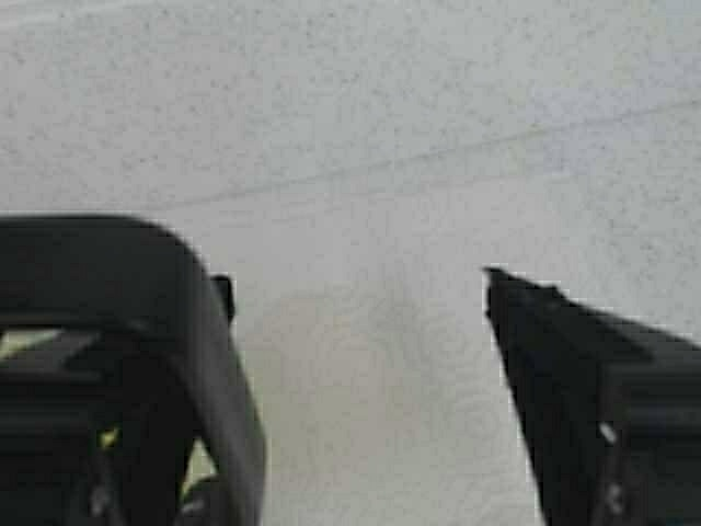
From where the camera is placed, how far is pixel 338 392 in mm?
258

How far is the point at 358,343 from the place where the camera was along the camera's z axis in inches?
10.34

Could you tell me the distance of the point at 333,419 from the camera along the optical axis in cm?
25.9
